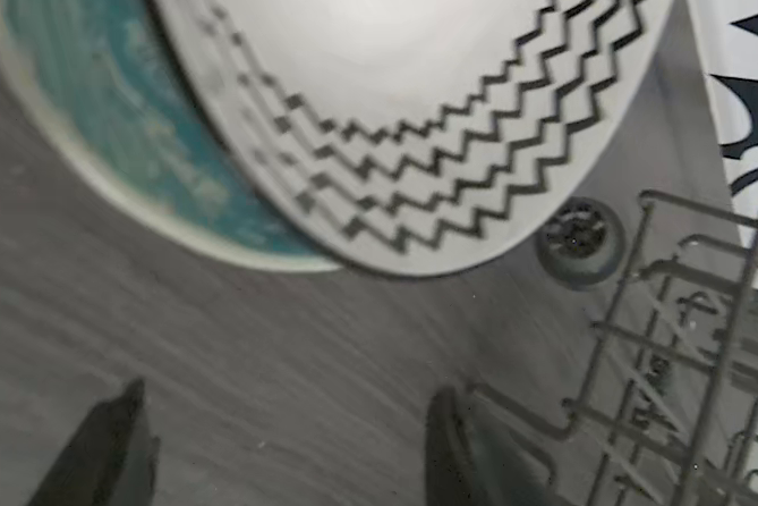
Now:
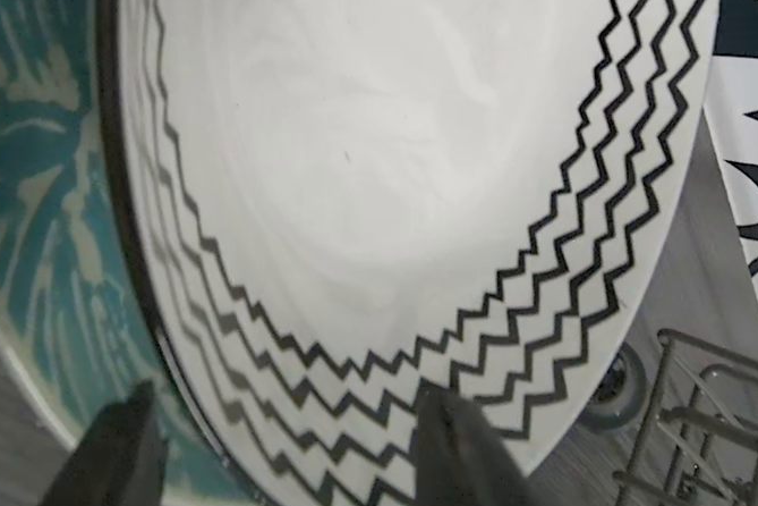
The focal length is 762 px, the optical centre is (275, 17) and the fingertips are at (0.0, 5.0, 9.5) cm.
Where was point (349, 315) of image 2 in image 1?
[333, 88]
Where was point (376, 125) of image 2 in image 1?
out of view
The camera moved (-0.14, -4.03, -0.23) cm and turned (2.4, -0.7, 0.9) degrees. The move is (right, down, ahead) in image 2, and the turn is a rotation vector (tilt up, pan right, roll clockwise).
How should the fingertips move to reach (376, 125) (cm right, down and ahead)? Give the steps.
In image 1: out of view, so can't triangulate
Depth by eye ≈ 18.2 cm
Right of the camera ≈ 2.4 cm
Down from the camera ≈ 2.4 cm
From the fingertips = (right, down, depth) - fingertips = (2.4, 2.4, 18.2) - (0.0, 5.0, 9.5) = (2.4, -2.6, 8.7) cm
Would the fingertips close on that exact spot? no
